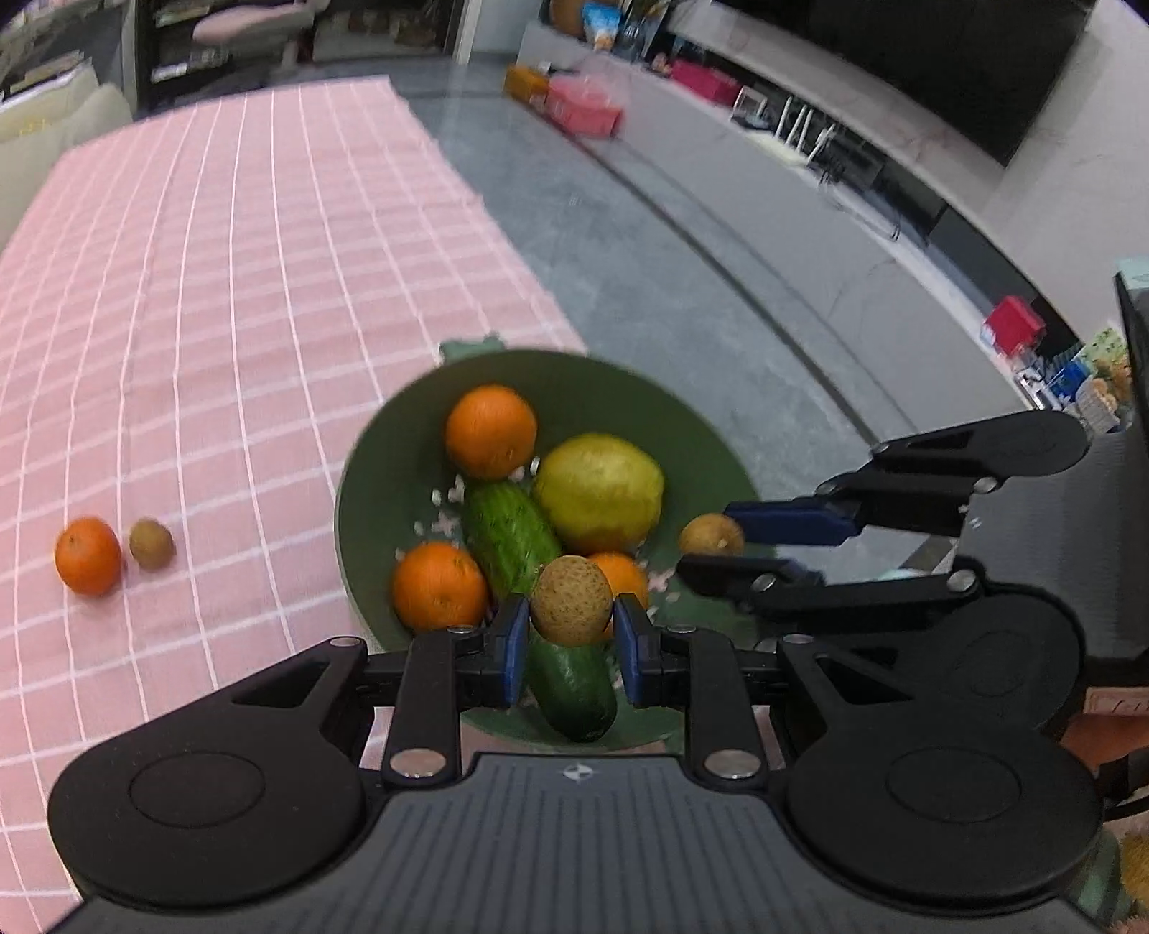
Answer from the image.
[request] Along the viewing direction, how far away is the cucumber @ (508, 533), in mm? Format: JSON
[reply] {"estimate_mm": 245}
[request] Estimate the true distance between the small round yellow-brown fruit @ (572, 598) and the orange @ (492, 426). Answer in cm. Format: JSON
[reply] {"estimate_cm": 12.7}
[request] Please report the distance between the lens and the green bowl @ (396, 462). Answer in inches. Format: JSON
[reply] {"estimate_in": 9.6}
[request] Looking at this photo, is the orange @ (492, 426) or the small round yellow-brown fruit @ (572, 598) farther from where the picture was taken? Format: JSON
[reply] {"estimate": "orange"}
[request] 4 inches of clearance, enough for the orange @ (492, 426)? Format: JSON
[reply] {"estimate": true}
